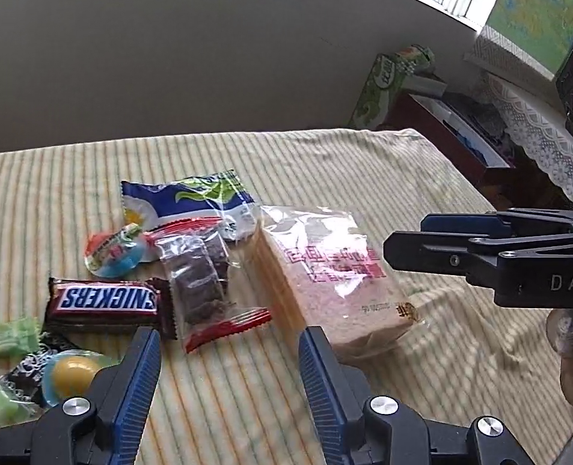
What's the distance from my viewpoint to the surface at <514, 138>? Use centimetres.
Roughly 104.6 centimetres.
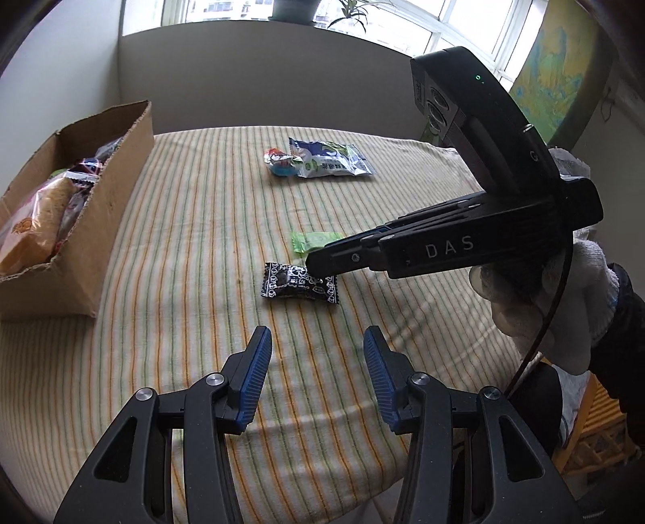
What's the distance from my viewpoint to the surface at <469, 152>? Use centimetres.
Roughly 10.2 centimetres.
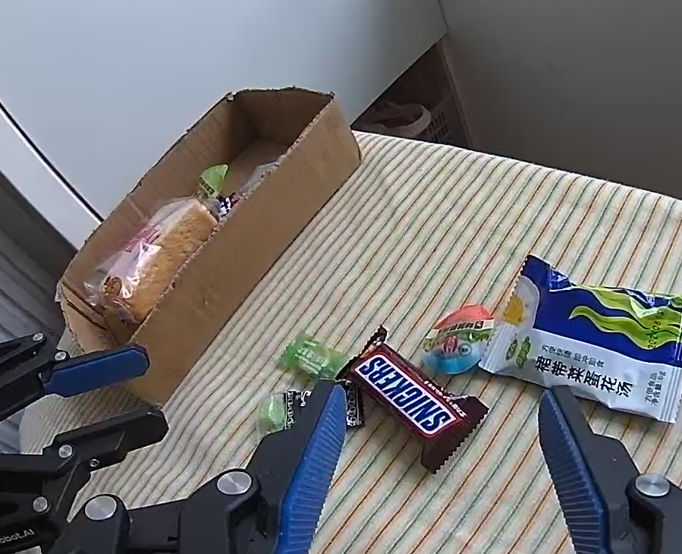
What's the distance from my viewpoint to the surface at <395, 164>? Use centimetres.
Roughly 34.9 centimetres.
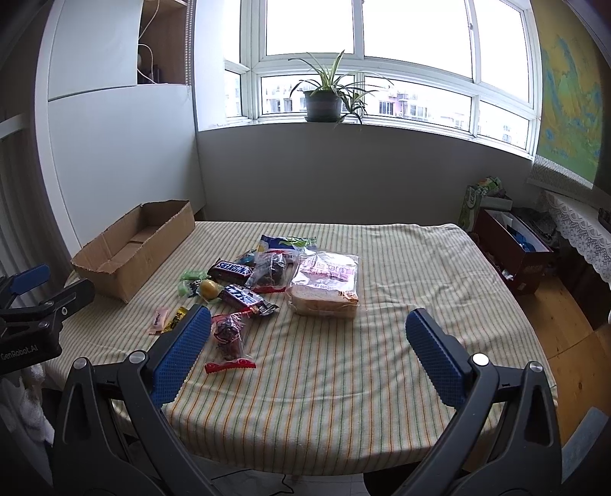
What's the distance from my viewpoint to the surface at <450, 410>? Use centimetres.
Roughly 15.3 centimetres.
